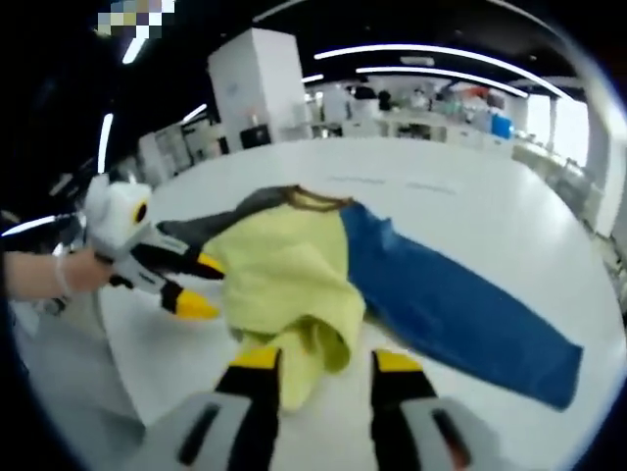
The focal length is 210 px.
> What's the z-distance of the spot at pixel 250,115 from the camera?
214 centimeters
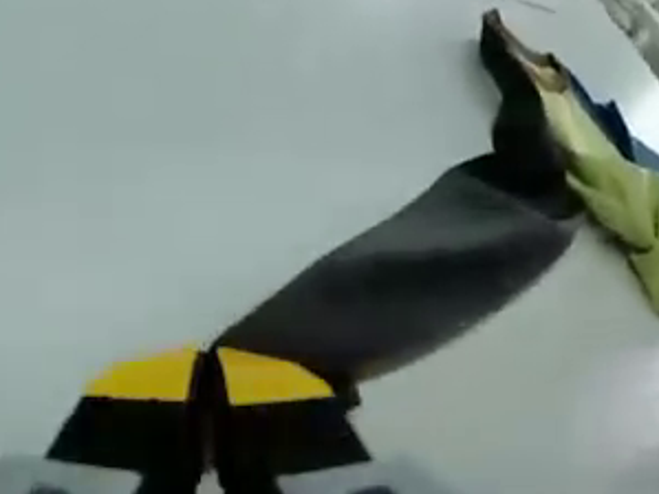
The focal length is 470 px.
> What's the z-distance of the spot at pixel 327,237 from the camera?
21 centimeters
